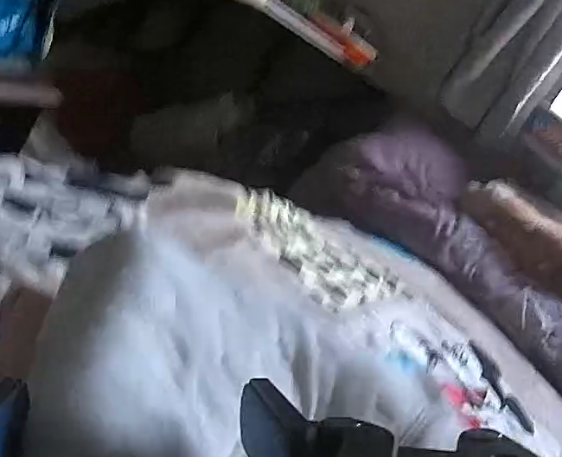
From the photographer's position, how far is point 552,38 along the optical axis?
1.354 m

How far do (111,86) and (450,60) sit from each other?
86.4cm

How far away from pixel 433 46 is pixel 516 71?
0.708ft

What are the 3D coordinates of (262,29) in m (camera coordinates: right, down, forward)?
(-0.037, -0.535, 1.703)

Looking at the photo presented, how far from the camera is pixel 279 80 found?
1.676 meters

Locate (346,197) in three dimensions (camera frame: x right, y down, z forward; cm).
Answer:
(12.1, -5.6, 118.6)

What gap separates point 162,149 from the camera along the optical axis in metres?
1.476

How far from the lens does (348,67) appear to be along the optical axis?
60.75 inches

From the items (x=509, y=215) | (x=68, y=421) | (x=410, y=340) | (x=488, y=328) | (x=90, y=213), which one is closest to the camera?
(x=68, y=421)

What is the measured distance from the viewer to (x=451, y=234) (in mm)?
1122

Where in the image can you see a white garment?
[137, 345]

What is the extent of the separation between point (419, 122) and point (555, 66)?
1.202 feet

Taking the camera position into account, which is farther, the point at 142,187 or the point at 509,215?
the point at 509,215

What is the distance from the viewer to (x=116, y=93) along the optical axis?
1.630 meters

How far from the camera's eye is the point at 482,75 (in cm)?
141.3

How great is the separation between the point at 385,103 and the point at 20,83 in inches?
35.73

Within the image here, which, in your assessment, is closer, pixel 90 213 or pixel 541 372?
pixel 90 213

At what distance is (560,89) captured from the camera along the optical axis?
4.765 feet
